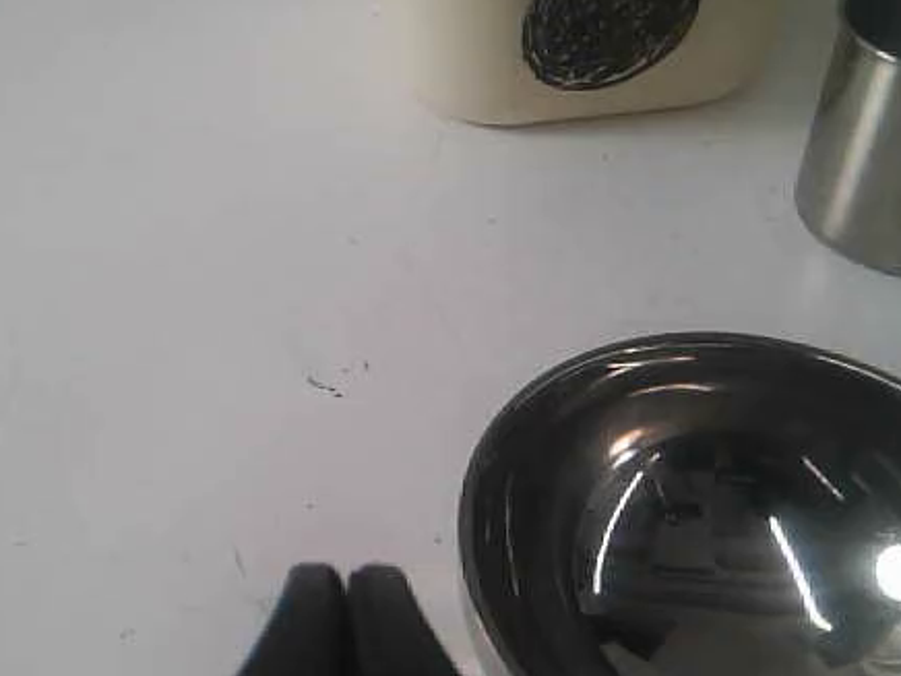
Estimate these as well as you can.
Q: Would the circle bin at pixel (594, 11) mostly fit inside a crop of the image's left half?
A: no
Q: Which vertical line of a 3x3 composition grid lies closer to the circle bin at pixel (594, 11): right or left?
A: right
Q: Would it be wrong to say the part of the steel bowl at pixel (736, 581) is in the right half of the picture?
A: no
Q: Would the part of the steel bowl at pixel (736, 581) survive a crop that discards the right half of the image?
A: no
